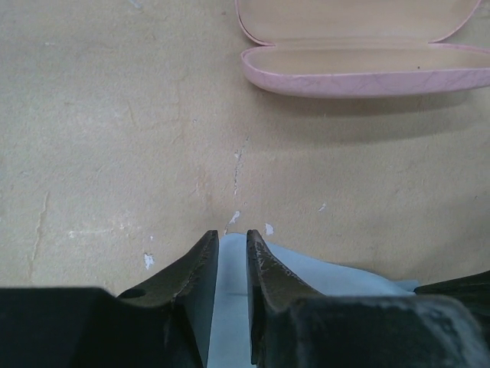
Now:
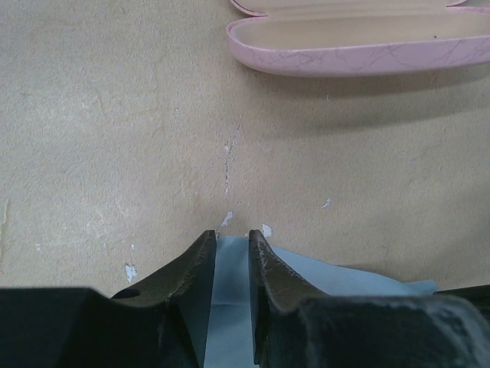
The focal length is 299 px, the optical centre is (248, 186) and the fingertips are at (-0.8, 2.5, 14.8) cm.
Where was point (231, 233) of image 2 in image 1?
[238, 230]
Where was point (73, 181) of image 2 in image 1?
[103, 178]
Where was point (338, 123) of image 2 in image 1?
[334, 138]
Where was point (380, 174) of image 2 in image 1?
[370, 183]
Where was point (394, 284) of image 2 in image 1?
[383, 282]
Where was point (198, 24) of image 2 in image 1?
[216, 50]
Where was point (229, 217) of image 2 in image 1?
[236, 215]
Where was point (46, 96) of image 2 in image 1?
[85, 106]
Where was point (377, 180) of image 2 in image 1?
[367, 189]
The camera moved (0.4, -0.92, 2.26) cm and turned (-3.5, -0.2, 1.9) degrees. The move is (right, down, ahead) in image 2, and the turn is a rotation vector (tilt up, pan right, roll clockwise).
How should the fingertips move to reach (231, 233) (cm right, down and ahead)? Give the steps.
Same point in image 1: (238, 230)
Lens distortion: small
Corrected for the turn = (238, 230) rotated by (3.5, 0.2, -1.9) degrees = (240, 212)
Disparity in y = 212 - 233 = -21 px
Pixels from centre = 212 - 186 = 26 px
Depth = (focal length * move down - pixels from centre * move ahead) / disparity = (299 * (-0.92) - 26 * 2.26) / (-21) = (-275.08 - 58.76) / (-21) = -333.84 / (-21) = 15.9 cm
Right of the camera = (x - centre x) * depth / focal length = (231 - 248) * 15.9 / 299 = -0.9 cm
Down from the camera = (y - centre y) * depth / focal length = (233 - 186) * 15.9 / 299 = 2.5 cm
Offset = (right, down, depth) - fingertips = (-0.9, 2.5, 15.9) - (-0.8, 2.5, 14.8) = (-0.1, 0.0, 1.1) cm
Between the fingers? maybe
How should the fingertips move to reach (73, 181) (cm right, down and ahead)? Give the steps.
Same point in image 1: (103, 178)
Lens distortion: small
Corrected for the turn = (103, 178) rotated by (3.5, 0.2, -1.9) degrees = (103, 165)
Disparity in x = 103 - 73 = 30 px
Pixels from centre = 103 - 248 = -145 px
Depth = (focal length * move right - pixels from centre * move ahead) / disparity = (299 * 0.4 - (-145) * 2.26) / 30 = (119.6 - (-327.7)) / 30 = 447.3 / 30 = 14.9 cm
Right of the camera ≈ -8.9 cm
Down from the camera ≈ -0.3 cm
Offset = (right, down, depth) - fingertips = (-8.9, -0.3, 14.9) - (-0.8, 2.5, 14.8) = (-8.1, -2.8, 0.1) cm
Between the fingers? no
